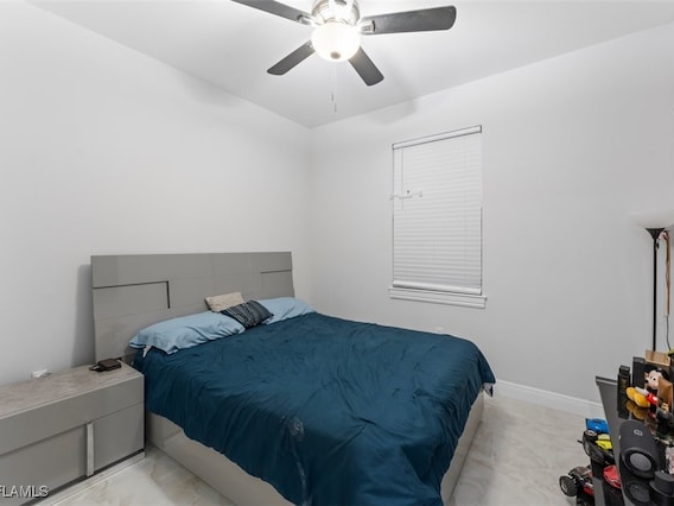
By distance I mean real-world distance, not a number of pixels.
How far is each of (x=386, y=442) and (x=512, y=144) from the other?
106 inches

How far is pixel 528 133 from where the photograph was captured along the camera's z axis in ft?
8.84

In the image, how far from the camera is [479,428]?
234cm

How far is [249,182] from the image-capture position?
11.6 ft

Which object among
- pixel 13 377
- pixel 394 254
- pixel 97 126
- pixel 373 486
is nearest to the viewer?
pixel 373 486

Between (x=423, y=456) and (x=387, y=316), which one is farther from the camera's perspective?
(x=387, y=316)

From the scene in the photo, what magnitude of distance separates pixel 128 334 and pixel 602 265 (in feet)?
12.0

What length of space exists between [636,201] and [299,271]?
335 centimetres

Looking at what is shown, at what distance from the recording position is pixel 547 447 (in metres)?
2.09

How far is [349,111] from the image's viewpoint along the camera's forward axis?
12.1 feet

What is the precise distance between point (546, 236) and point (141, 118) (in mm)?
3540

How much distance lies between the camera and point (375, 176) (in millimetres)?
3658

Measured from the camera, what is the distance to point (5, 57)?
2.05m

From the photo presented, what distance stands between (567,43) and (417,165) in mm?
1506

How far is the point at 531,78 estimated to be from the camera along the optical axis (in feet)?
8.79

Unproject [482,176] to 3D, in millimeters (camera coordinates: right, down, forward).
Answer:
(1382, -724, 2940)

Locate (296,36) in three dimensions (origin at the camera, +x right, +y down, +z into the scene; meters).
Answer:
(-0.30, -1.62, 2.37)

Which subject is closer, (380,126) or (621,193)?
(621,193)

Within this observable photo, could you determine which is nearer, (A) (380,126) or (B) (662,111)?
(B) (662,111)

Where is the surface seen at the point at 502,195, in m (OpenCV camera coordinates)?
(1.52, -0.53, 2.84)

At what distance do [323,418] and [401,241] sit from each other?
7.86 feet

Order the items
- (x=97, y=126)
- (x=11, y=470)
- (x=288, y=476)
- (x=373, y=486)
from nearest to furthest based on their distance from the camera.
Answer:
(x=373, y=486) < (x=288, y=476) < (x=11, y=470) < (x=97, y=126)

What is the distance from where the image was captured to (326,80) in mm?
3008
